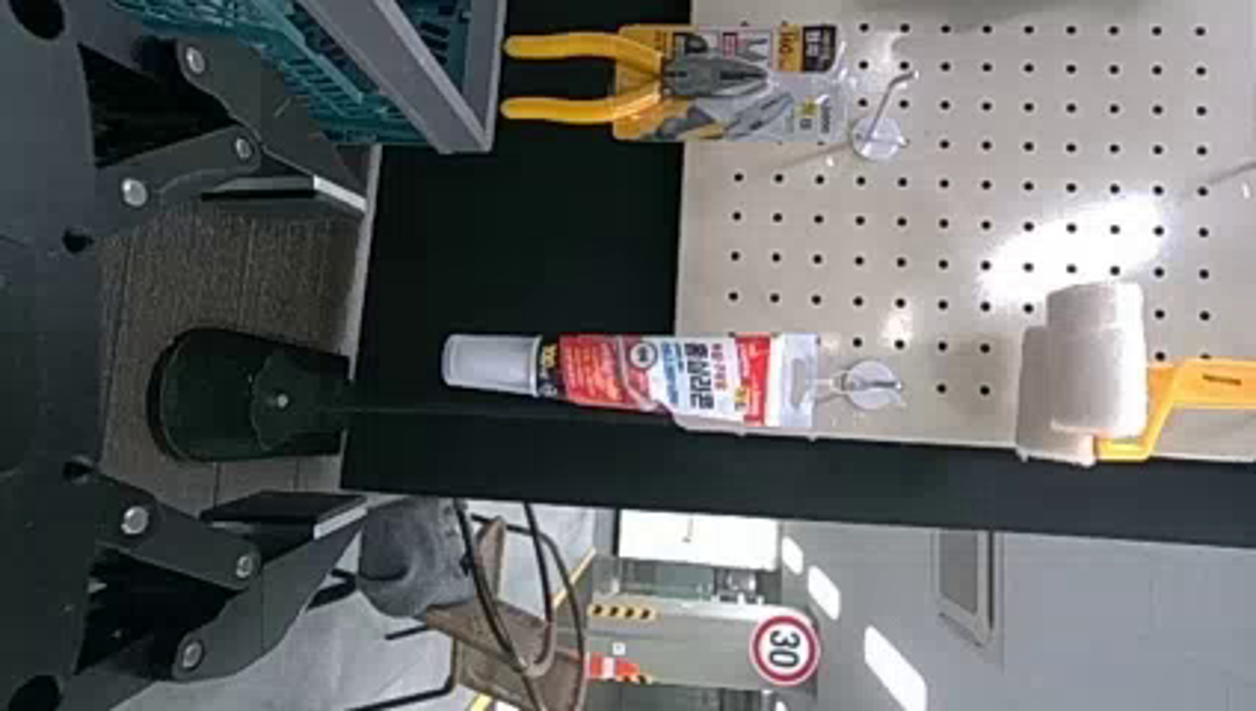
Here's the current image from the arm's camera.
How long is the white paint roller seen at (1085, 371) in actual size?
Approximately 3.7 in
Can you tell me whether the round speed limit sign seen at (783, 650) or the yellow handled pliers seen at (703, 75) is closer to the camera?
The yellow handled pliers
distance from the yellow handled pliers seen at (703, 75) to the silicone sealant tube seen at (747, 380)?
Approximately 7.2 in
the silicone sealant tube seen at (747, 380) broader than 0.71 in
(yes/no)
Yes
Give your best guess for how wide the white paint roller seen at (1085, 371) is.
Approximately 2.5 in
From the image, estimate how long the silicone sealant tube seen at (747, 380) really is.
Approximately 8.4 in
